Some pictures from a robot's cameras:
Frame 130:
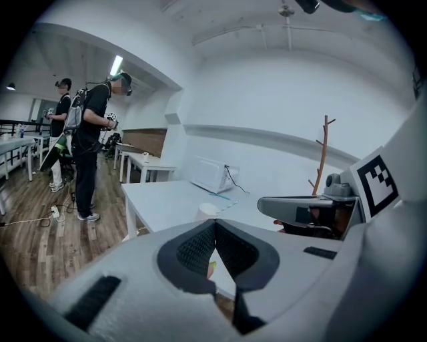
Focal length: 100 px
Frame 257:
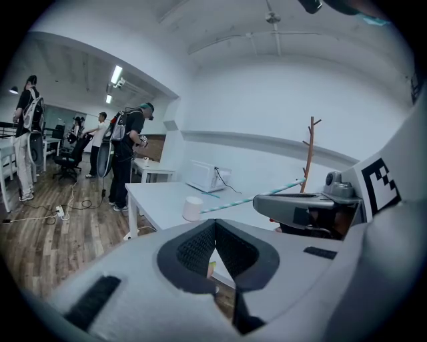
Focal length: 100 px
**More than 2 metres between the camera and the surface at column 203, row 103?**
No.

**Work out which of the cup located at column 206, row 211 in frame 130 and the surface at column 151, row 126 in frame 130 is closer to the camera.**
The cup located at column 206, row 211 in frame 130.

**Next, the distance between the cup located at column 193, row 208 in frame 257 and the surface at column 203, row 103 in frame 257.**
1.75 metres.

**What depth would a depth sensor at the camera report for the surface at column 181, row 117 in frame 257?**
1.69 metres.

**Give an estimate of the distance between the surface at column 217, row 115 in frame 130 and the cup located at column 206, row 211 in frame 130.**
1.34 metres.

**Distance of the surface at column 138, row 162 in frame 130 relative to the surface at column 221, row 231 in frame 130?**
1.45 metres.

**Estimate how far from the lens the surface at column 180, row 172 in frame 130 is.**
1.76 metres.

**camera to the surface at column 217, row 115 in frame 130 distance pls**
1.31 metres.

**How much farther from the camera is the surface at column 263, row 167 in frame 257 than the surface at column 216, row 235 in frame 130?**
1.08 metres.

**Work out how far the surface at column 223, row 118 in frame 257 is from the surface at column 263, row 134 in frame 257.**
0.62 metres.

